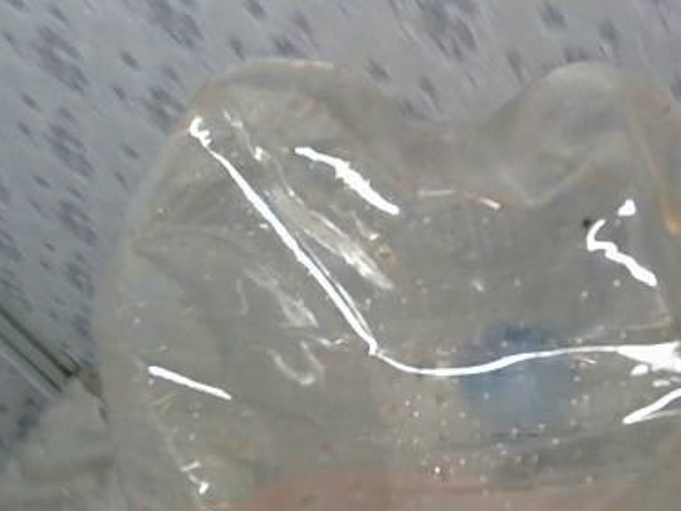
The spot at (471, 99) appears at a camera distance of 45.1 cm.
The real-world distance between the flowery wall at (43, 4) and the spot at (43, 248) is approximately 27.5 cm.
Relative to the camera, the flowery wall at (43, 4) sits at a depth of 52.0 cm.
The spot at (125, 6) lies at roughly 49.6 cm from the camera.
The distance from the camera to the spot at (658, 13) is 37.6 cm.
Between the spot at (43, 248) and the spot at (667, 86), the lens is nearest to the spot at (667, 86).
For the spot at (561, 44) versus the spot at (32, 398), closer to the camera is the spot at (561, 44).
